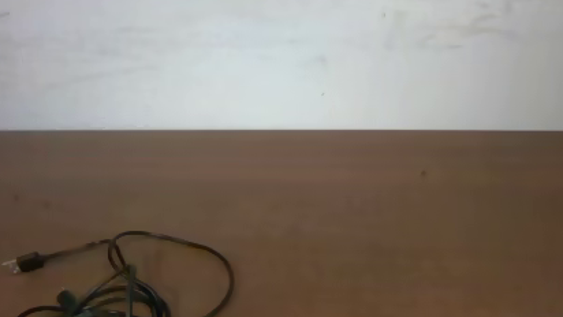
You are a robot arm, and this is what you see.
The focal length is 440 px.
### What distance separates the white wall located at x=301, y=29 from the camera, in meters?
Close to 0.584 m.

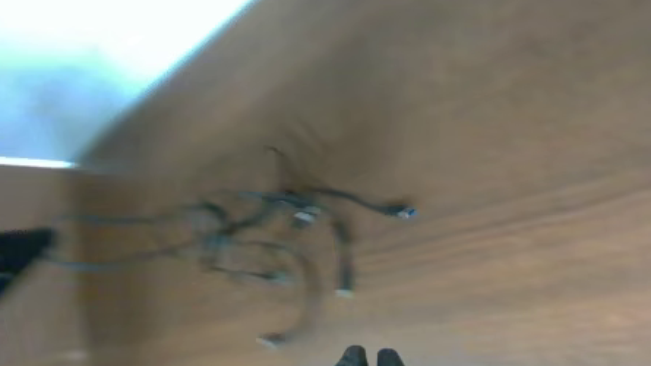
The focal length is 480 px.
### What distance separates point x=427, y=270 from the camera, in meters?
Close to 0.464 m.

